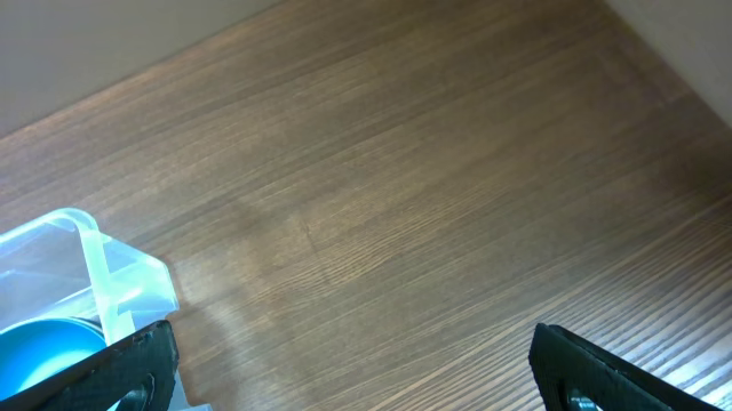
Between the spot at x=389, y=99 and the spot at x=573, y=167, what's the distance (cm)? about 23.5 cm
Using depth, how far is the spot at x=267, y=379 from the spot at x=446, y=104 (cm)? about 37.9 cm
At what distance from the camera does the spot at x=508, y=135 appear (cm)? about 44.9 cm
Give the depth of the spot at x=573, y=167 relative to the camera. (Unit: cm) about 43.2 cm
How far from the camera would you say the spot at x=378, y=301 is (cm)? about 39.9 cm
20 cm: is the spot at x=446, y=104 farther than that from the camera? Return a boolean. true
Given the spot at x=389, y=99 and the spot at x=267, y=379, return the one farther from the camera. the spot at x=389, y=99
